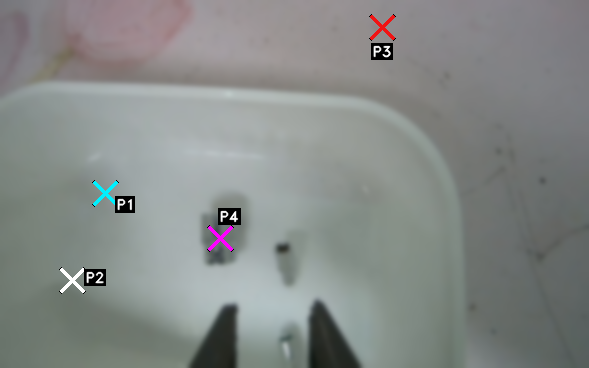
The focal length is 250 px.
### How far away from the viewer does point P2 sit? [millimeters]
About 165mm

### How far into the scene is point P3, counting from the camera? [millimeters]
About 194mm

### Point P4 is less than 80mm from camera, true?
No

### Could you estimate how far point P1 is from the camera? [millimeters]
About 172mm

